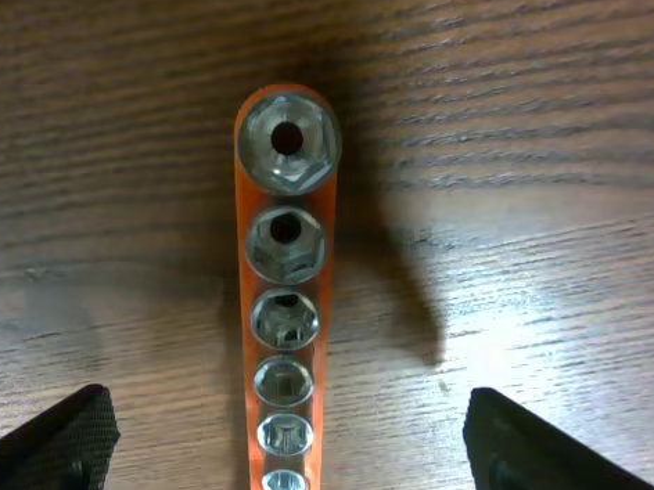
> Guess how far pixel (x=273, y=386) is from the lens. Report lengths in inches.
about 3.4 in
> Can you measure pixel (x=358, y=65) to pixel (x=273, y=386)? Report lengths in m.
about 0.063 m
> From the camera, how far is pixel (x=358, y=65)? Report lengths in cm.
about 8.5 cm
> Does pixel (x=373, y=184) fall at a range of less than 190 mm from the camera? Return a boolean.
true
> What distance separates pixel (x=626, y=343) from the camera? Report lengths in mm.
about 112 mm
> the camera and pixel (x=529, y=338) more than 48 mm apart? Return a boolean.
true
